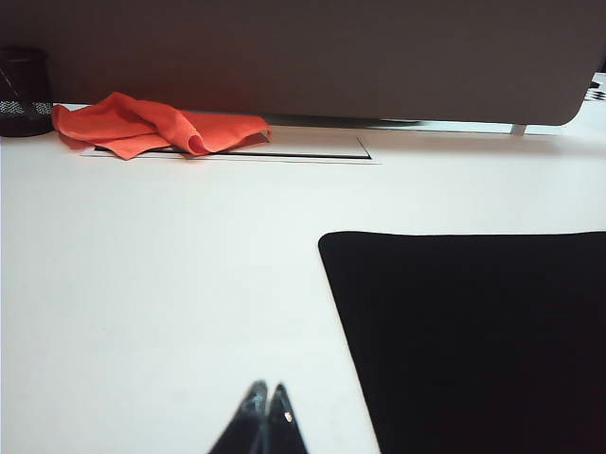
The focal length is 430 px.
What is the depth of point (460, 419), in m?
0.260
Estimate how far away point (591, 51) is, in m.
0.714
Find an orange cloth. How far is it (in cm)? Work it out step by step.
Pixel: (127, 125)
Edges: (52, 113), (235, 145)
Size in the image = sqrt((235 - 52)^2 + (145 - 113)^2) = 186 px
True size: about 25.3 cm
Distance = focal length * true size / size in the image = 430 * 25.3 / 186 = 58.5 cm
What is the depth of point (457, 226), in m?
0.473
